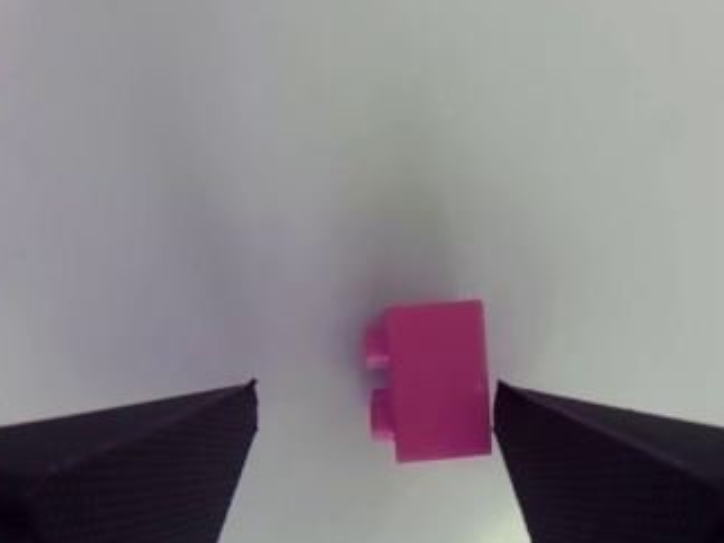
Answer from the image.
From the viewpoint of this photo, the magenta brick at pixel [430, 380] is 9.8 cm away.
The spot at [334, 396] lies at roughly 12.7 cm from the camera.
The camera sees the spot at [541, 535] at a depth of 8.4 cm.
Going straight from the magenta brick at pixel [430, 380] to the spot at [369, 7] covers 10.7 cm.
From where the picture was taken, the spot at [340, 81] is about 13.4 cm away.
The z-distance from the camera to the spot at [369, 7] is 13.6 cm.
